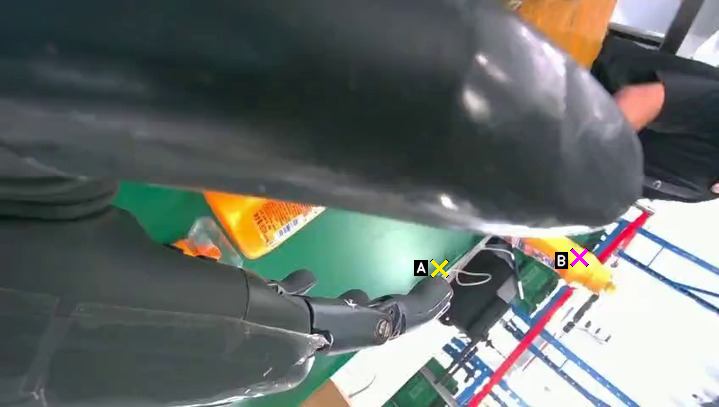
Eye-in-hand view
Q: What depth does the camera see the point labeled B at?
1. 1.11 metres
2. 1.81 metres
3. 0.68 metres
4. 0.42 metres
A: 3.
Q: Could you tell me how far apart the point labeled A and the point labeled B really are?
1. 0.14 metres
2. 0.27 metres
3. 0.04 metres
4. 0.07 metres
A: 2.
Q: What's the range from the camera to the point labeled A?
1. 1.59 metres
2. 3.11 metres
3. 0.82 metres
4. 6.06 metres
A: 3.
